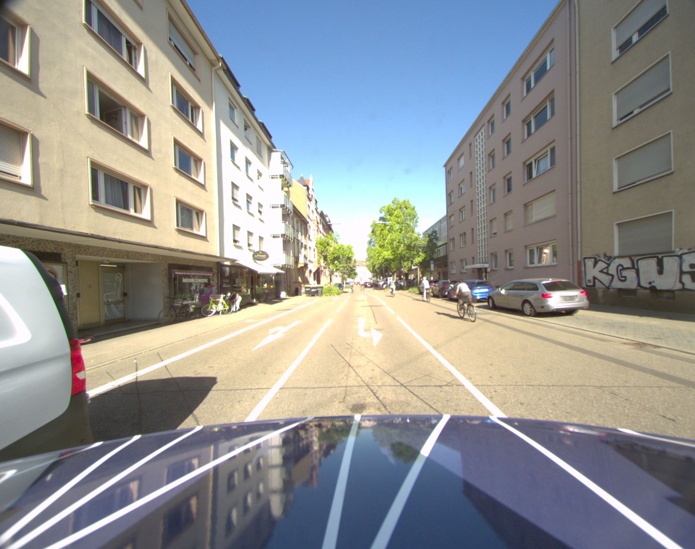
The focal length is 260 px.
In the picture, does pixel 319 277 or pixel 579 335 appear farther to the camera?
pixel 319 277

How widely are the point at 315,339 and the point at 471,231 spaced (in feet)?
75.7

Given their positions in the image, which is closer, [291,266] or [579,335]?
[579,335]

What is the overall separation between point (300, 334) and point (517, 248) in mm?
16583

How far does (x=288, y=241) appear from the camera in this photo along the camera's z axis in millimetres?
31423

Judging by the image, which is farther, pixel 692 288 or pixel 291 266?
pixel 291 266

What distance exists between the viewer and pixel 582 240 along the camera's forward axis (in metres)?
12.5

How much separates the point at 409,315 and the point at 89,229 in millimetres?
11962

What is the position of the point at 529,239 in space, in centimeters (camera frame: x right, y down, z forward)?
(1169, -220, 1646)

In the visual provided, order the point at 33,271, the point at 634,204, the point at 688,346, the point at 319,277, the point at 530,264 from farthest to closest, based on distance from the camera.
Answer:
the point at 319,277 > the point at 530,264 > the point at 634,204 > the point at 33,271 > the point at 688,346

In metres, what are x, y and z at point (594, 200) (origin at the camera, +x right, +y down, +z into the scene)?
(11.42, -3.40, 11.82)

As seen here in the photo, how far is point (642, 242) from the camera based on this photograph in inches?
387

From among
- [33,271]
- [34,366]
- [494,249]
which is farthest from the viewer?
[494,249]

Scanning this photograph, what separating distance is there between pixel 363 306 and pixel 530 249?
1154 cm

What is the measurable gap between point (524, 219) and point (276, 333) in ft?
56.2

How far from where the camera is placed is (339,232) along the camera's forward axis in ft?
118

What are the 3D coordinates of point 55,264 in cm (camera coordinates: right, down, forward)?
(-787, -26, 748)

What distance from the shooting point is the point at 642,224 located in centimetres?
986

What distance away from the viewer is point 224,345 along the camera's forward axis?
7709 mm

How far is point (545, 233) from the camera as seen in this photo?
1507 centimetres

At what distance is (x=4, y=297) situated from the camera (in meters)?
1.62

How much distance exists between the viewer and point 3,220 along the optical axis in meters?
6.52

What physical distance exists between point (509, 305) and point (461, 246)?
18.6 metres
